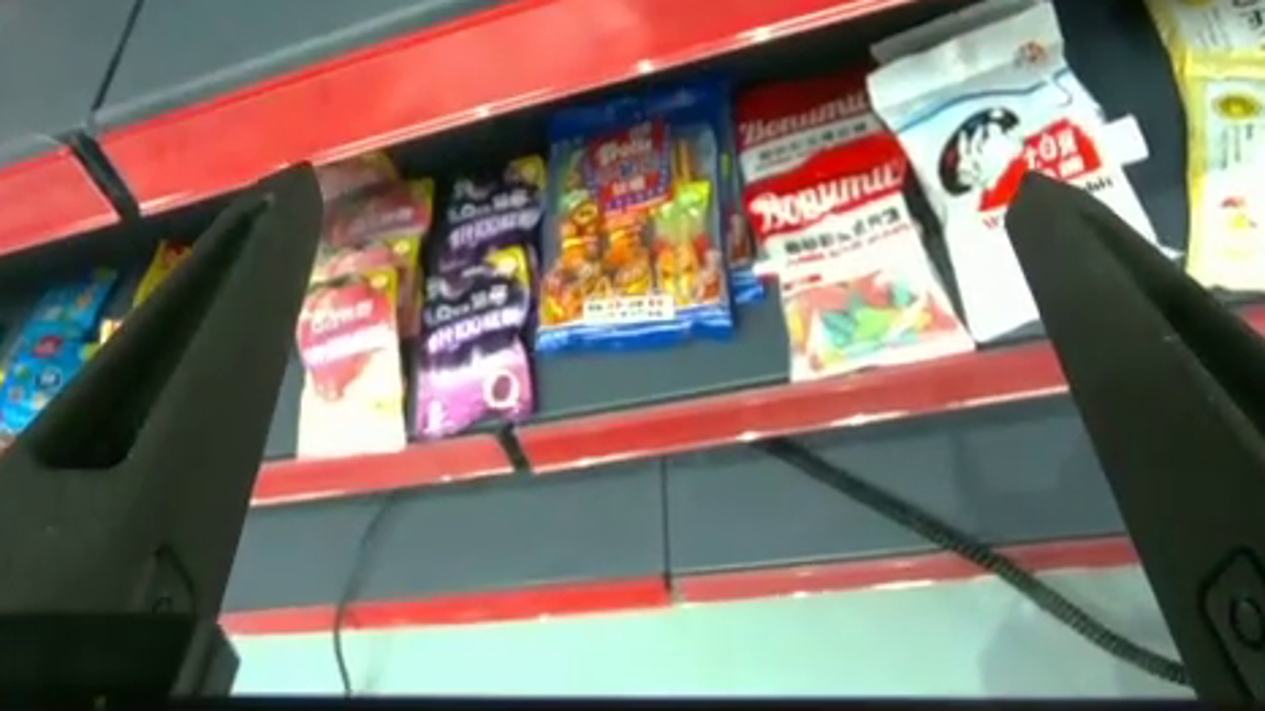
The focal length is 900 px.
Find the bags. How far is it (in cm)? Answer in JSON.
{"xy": [633, 251], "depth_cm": 72.3}
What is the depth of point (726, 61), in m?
0.779
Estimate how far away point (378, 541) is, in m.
1.159
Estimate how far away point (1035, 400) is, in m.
0.954
